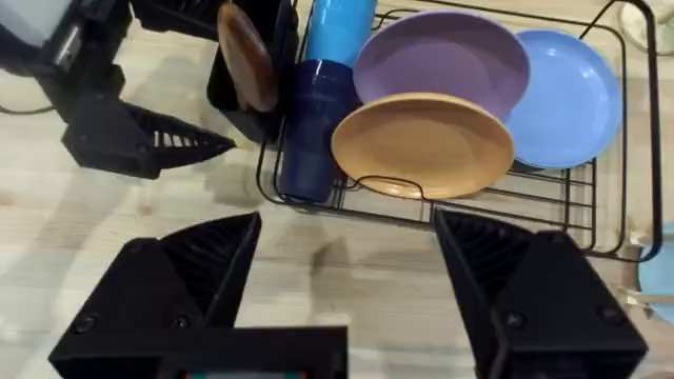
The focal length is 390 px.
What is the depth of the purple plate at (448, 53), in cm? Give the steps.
Physical size ≈ 16.1 cm
Edge pixels: (361, 51), (528, 71)
Size in pixels = √((528 - 361)² + (71 - 51)²) = 168 px
Distance from the camera = focal length × physical size / size in pixels = 390 × 16.1 / 168 = 37.4 cm
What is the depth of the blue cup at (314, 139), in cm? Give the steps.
Physical size ≈ 15.1 cm
Edge pixels: (302, 201), (331, 62)
Size in pixels = √((331 - 302)² + (201 - 62)²) = 142 px
Distance from the camera = focal length × physical size / size in pixels = 390 × 15.1 / 142 = 41.5 cm
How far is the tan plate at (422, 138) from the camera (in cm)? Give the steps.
Physical size ≈ 17.0 cm
Edge pixels: (332, 145), (512, 145)
Size in pixels = 512 - 332 = 180 px
Distance from the camera = focal length × physical size / size in pixels = 390 × 17.0 / 180 = 36.8 cm
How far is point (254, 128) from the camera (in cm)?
40.2
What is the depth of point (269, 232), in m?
0.461
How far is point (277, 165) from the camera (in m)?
0.477
